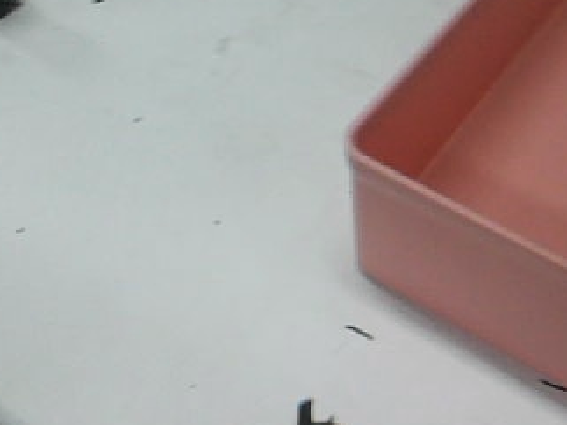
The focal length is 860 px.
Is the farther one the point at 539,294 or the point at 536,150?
the point at 536,150

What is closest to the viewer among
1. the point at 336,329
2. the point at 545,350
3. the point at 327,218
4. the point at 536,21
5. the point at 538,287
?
the point at 538,287

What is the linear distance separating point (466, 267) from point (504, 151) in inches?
5.25

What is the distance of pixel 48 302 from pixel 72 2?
22.4 centimetres

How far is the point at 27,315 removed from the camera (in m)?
0.441

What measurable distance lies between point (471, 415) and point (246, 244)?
0.147 meters

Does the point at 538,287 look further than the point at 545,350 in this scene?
No

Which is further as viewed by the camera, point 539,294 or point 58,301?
point 58,301

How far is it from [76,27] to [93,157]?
108mm

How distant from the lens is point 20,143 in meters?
0.507

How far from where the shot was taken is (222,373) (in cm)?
42.2

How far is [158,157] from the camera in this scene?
0.500m

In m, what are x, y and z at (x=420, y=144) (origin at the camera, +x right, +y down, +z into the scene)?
(0.072, -0.036, 0.460)

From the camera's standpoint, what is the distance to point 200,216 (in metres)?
0.476

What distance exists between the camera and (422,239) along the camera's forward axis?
1.261 ft

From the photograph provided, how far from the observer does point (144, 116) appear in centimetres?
51.8

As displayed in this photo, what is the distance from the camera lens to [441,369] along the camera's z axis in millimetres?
420

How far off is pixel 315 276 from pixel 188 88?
153 millimetres

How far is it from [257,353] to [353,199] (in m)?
0.094

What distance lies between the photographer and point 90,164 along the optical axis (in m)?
0.497

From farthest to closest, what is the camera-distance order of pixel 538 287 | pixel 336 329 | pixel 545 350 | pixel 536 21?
pixel 536 21, pixel 336 329, pixel 545 350, pixel 538 287

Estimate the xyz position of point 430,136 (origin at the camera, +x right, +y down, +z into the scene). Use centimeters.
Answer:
(7.9, -4.1, 46.8)

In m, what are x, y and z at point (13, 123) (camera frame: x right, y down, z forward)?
(-0.160, -0.052, 0.515)
